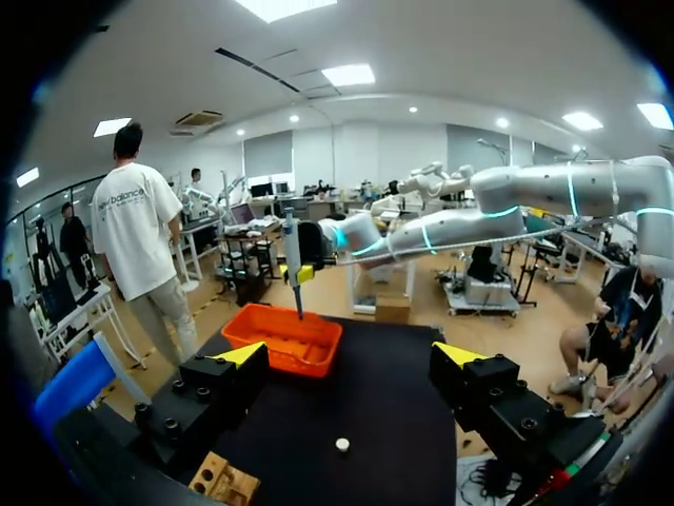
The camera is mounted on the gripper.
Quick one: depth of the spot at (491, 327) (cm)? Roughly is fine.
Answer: The spot at (491, 327) sits about 165 centimeters away.
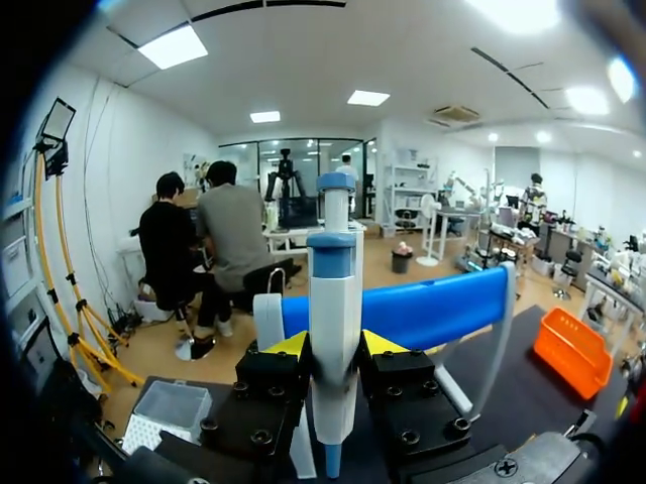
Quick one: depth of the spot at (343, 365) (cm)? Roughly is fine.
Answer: The spot at (343, 365) sits about 9 centimeters away.
